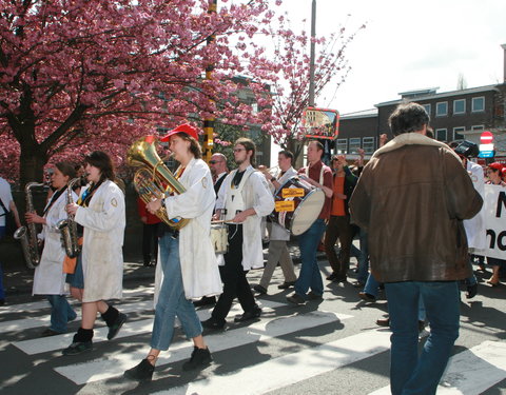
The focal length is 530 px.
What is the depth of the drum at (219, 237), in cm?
527.7
